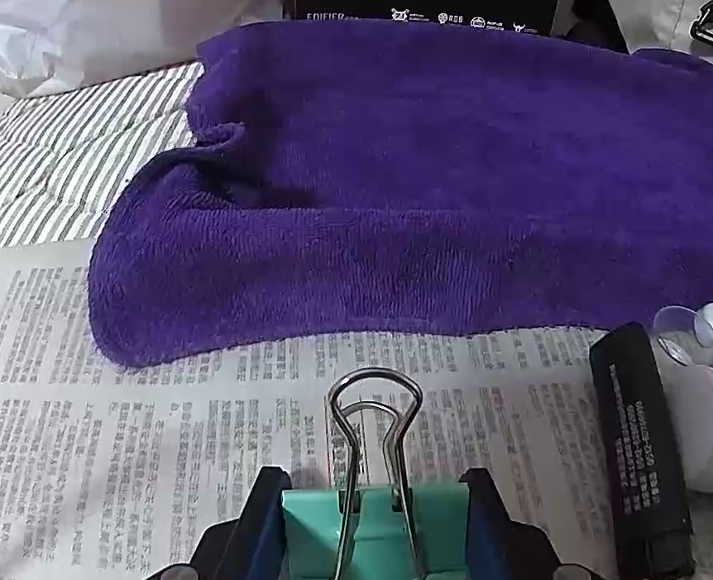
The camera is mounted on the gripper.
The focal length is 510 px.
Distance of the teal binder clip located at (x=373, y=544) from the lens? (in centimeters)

about 10.0 centimeters

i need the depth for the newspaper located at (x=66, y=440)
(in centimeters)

about 12.9 centimeters

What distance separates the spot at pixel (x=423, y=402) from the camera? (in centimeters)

about 14.4 centimeters

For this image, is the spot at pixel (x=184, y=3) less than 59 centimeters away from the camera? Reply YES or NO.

YES

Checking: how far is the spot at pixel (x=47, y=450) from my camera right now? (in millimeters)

about 126 millimeters

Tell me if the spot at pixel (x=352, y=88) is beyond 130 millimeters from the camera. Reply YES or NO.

YES

